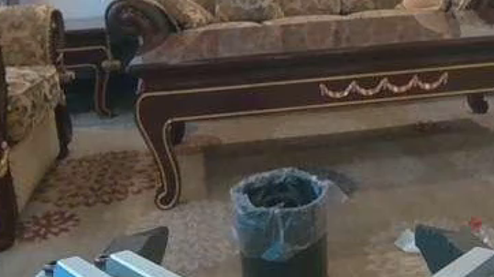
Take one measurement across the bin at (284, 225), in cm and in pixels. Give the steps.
Actual size ≈ 21.6 cm
Edges: (234, 225), (326, 225)
Apparent size = 326 − 234 = 92 px
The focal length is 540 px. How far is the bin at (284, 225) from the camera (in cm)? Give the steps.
Depth = focal length × actual size ÷ apparent size = 540 × 21.6 ÷ 92 = 126.8 cm
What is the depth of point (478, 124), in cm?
254.9
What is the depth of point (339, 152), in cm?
229.3
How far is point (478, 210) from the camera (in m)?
1.702
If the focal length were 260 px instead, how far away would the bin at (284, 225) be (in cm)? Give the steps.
Depth = focal length × actual size ÷ apparent size = 260 × 21.6 ÷ 92 = 61.0 cm
